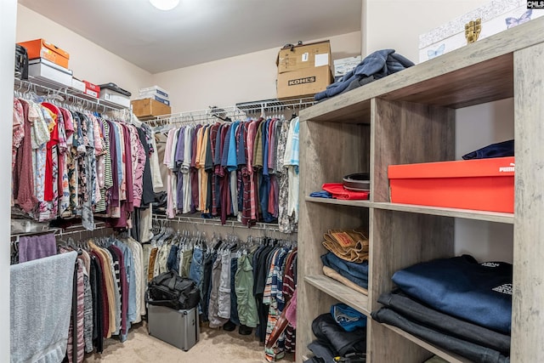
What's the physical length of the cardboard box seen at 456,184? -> about 32.3 cm
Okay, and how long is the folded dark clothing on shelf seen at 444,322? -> about 35.9 cm
